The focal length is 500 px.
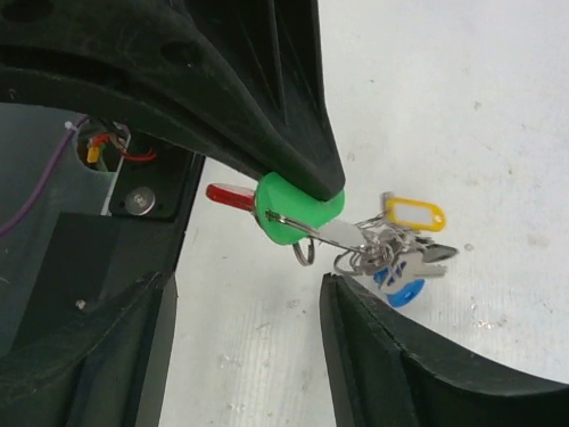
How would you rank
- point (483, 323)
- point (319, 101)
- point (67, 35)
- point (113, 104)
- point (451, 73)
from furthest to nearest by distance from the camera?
point (451, 73) > point (483, 323) > point (319, 101) > point (113, 104) > point (67, 35)

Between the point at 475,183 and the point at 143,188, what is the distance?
0.29 m

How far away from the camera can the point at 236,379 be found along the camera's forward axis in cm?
37.9

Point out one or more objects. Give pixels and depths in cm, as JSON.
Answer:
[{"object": "dark base plate", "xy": [62, 261], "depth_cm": 45.1}, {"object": "green tag", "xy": [295, 211], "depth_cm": 14.9}]

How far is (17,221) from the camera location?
479 mm

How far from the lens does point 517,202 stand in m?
0.41

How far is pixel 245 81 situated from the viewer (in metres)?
0.13

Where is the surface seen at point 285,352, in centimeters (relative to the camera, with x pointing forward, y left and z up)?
(38.3, 0.0, -10.8)

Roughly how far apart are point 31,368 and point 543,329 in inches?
14.43

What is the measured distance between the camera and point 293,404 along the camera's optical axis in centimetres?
36.5

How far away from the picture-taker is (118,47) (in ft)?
0.31

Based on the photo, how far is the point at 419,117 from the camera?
0.46 m

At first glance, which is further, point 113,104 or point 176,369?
point 176,369

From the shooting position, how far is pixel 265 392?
0.37 meters

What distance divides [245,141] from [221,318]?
0.965 ft

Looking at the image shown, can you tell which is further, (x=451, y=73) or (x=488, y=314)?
(x=451, y=73)

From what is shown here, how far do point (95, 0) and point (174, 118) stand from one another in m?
0.05

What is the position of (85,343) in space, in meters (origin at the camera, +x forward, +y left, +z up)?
(0.090, 0.037, -0.024)
